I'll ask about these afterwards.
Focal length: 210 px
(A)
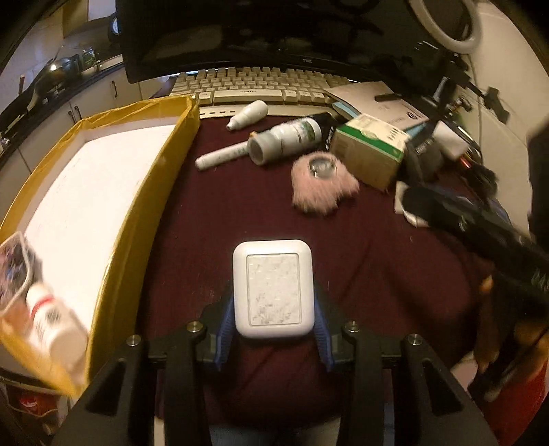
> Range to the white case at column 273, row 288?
Estimated at 98 mm.
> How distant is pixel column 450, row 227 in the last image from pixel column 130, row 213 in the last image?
Best guess: 172 mm.
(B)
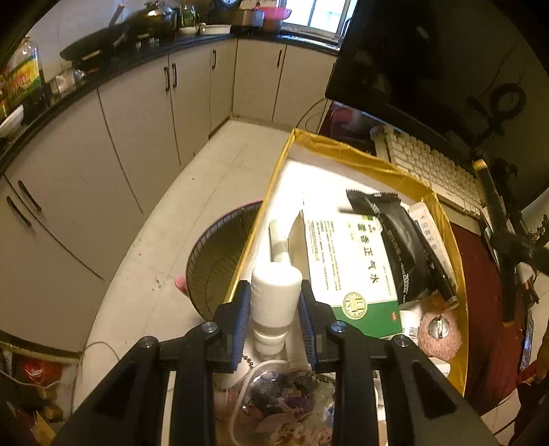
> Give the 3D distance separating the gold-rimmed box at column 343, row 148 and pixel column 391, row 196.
That's roughly 83 mm.
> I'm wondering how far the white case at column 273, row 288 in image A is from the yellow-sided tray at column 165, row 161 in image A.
approx 130 mm
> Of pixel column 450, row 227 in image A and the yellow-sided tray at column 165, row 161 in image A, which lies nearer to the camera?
Pixel column 450, row 227 in image A is closer.
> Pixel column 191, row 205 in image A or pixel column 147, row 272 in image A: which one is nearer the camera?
Closer: pixel column 147, row 272 in image A
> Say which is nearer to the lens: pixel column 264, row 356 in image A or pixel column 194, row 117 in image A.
The closer one is pixel column 264, row 356 in image A.
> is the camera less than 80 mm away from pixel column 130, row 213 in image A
nope
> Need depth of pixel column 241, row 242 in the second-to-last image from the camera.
Roughly 151 mm from the viewpoint.
